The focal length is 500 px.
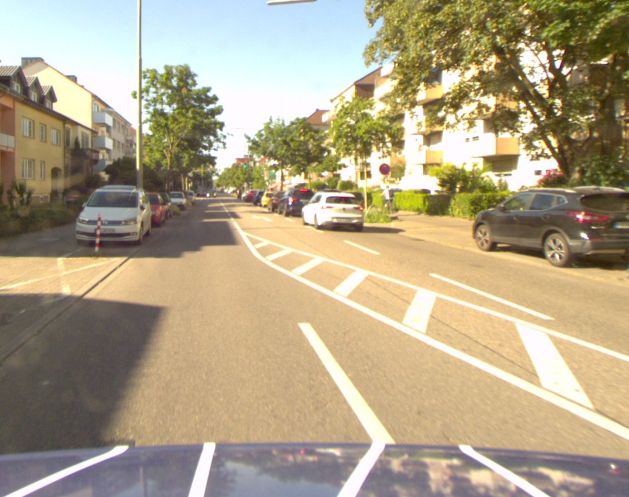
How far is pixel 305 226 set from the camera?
22.1 m

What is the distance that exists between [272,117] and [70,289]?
49068mm

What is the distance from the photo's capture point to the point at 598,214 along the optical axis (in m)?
10.9

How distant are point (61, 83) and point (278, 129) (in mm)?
24939

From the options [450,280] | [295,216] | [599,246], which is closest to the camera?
[450,280]

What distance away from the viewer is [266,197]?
42692 mm

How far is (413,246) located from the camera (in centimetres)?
1578

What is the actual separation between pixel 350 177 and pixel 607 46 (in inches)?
2465

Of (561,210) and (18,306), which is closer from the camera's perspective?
(18,306)

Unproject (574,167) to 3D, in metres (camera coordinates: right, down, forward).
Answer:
(8.02, -2.71, 17.89)

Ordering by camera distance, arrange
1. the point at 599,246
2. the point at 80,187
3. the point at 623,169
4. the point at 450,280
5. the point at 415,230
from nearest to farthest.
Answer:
the point at 450,280 < the point at 599,246 < the point at 623,169 < the point at 415,230 < the point at 80,187

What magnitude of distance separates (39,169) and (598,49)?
36148 millimetres

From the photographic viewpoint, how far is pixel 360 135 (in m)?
24.9

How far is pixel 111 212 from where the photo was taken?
42.8 ft

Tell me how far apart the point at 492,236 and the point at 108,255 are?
9.55m

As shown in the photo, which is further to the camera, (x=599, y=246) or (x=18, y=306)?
(x=599, y=246)

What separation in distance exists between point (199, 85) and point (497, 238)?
73.9 ft

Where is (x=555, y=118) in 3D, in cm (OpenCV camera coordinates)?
(708, -405, 1677)

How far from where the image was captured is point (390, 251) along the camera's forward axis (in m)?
14.0

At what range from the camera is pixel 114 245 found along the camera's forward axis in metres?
13.9

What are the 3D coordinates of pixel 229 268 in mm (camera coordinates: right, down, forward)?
(-1828, 421, 10347)

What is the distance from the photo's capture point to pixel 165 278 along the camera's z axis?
922cm

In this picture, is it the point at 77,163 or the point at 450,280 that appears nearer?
the point at 450,280
